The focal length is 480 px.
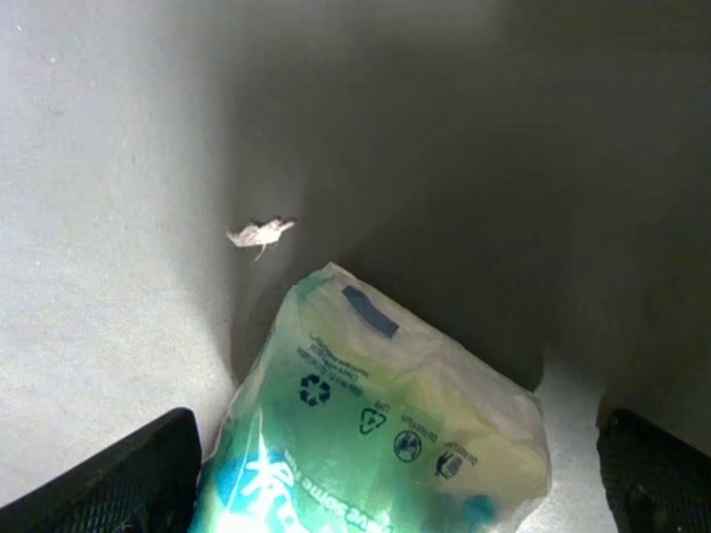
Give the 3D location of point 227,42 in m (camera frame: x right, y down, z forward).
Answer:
(-0.024, -0.043, 0.094)

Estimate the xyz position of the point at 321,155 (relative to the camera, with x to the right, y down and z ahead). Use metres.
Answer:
(-0.006, -0.022, 0.095)

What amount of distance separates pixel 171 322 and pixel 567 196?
0.089 metres

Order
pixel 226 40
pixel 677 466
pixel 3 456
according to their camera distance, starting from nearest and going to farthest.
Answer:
pixel 677 466
pixel 226 40
pixel 3 456

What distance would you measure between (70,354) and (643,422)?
0.128m

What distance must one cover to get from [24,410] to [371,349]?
0.105 metres

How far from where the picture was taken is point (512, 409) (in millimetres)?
83

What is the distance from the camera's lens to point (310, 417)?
0.078 m

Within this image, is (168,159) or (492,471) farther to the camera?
(168,159)

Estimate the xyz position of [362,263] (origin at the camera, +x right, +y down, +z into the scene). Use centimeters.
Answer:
(0.2, -0.1, 9.7)

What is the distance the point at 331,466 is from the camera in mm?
77

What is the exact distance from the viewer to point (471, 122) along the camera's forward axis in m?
0.086

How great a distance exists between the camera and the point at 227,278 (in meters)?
0.106

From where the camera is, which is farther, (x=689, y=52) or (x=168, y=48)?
(x=168, y=48)

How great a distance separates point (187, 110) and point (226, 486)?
2.80 inches

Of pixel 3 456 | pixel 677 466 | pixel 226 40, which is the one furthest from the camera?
pixel 3 456

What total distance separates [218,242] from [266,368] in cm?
3.4

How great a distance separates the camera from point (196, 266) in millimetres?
108

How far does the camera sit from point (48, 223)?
0.375ft

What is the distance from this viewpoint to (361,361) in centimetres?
7.8

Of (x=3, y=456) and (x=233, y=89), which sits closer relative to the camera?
(x=233, y=89)

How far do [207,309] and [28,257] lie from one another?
45 mm

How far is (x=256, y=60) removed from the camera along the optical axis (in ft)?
0.307
